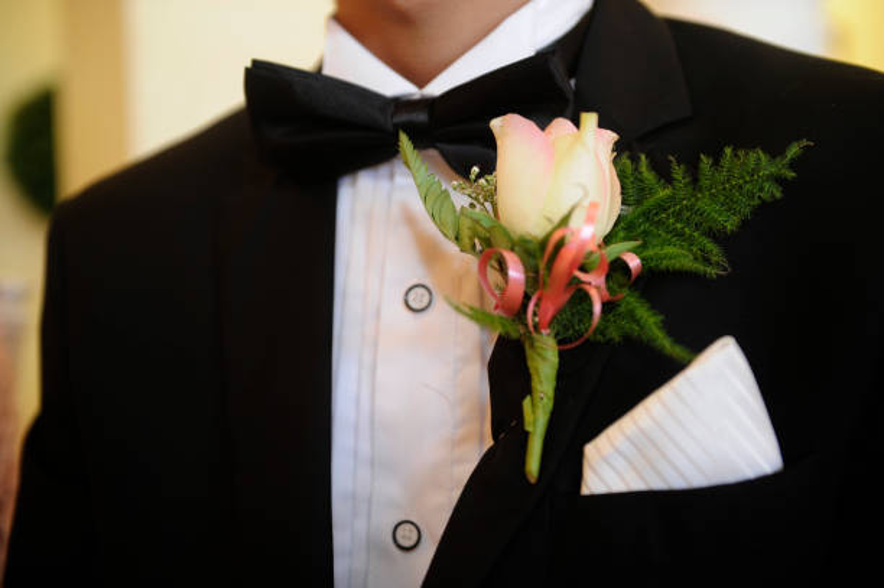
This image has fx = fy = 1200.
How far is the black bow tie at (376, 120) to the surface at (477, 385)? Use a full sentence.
Measured point to point, the black bow tie at (376, 120) and the surface at (477, 385) are 11.5cm apart.
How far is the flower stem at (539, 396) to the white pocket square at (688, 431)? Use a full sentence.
Measured point to point, the flower stem at (539, 396) and the white pocket square at (688, 431) are 5.0cm apart.
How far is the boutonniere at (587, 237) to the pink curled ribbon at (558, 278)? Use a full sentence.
Measured point to point, the boutonniere at (587, 237) and the pink curled ribbon at (558, 278) are 1.6cm apart.
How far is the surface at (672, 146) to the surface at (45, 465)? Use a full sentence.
Measured point to point, the surface at (672, 146) and the surface at (45, 465) are 34.1cm apart.
